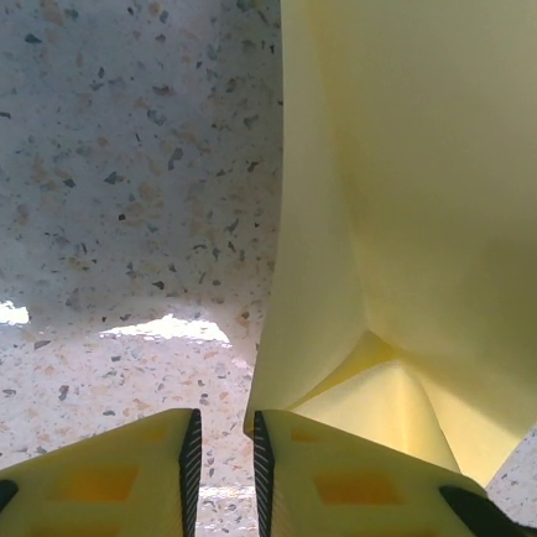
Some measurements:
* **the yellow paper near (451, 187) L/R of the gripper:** right
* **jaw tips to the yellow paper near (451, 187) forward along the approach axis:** 0.038 m
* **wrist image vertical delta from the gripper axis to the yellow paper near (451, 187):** up by 0.037 m
